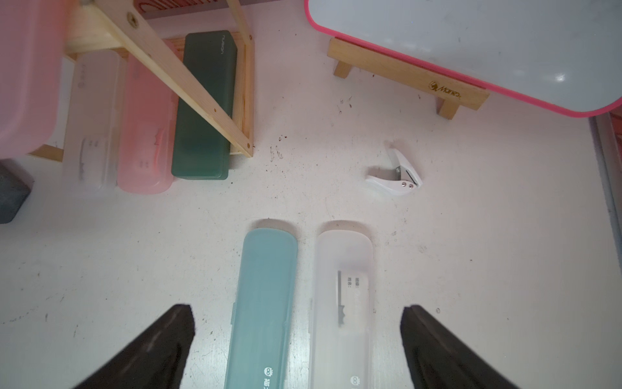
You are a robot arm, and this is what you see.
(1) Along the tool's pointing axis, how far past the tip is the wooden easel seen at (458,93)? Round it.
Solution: 21 centimetres
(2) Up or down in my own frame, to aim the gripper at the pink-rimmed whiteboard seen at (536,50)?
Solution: up
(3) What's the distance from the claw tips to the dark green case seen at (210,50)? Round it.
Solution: 34 centimetres
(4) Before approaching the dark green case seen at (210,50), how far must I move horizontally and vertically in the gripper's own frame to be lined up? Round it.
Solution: left: 13 centimetres, up: 12 centimetres
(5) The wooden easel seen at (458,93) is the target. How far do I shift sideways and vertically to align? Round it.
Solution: right: 18 centimetres, up: 7 centimetres
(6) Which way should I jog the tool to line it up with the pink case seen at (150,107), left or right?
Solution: left
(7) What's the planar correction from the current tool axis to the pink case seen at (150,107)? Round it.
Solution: left: 22 centimetres, up: 5 centimetres
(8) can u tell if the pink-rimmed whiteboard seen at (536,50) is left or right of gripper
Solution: right
